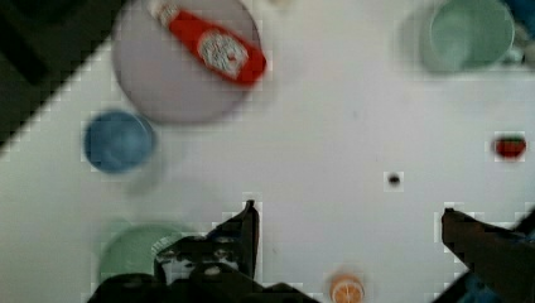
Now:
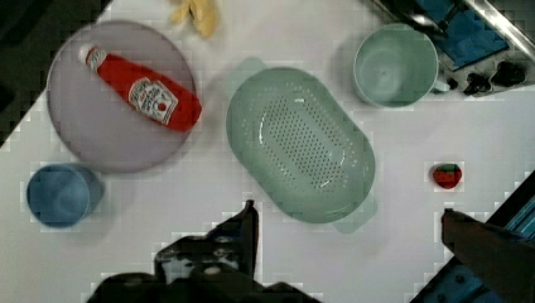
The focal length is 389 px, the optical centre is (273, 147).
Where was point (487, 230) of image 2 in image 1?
on the gripper
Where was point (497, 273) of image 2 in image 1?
on the gripper
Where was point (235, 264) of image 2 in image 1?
on the gripper
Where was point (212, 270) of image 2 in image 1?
on the gripper
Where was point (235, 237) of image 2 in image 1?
on the gripper
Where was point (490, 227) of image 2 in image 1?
on the gripper
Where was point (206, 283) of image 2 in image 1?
on the gripper
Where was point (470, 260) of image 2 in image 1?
on the gripper
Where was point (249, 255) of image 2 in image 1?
on the gripper
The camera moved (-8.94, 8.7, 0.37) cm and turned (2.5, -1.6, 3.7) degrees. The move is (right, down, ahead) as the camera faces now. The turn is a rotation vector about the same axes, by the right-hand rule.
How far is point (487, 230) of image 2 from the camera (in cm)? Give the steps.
Match in image 1: it moves with the camera, so can't triangulate
Depth ≈ 13.9 cm
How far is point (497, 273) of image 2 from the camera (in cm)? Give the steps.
Match in image 1: it moves with the camera, so can't triangulate
Depth ≈ 13.2 cm
